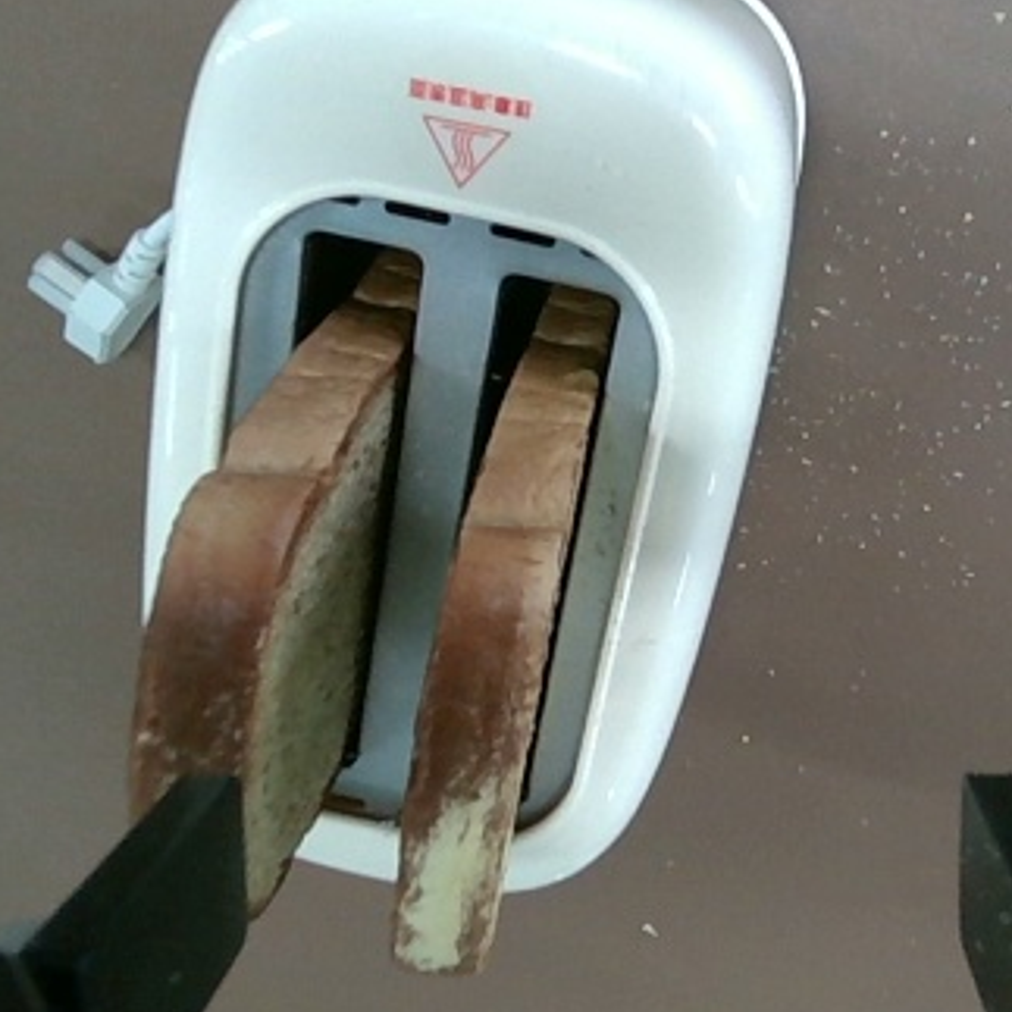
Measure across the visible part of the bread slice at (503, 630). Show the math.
Physical span ≈ 1.8 cm
Edges: (440, 618), (550, 640)
Apparent span = √((550 - 440)² + (640 - 618)²) = 112 px
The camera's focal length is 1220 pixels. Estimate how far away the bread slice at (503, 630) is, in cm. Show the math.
Distance from the camera = focal length · physical span / apparent span = 1220 · 1.8 / 112 = 19.6 cm
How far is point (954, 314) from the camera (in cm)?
40.5
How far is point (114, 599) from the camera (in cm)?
46.1
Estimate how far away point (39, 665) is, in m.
0.474
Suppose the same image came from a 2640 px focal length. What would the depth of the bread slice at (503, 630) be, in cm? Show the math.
Distance from the camera = focal length · physical span / apparent span = 2640 · 1.8 / 112 = 42.4 cm
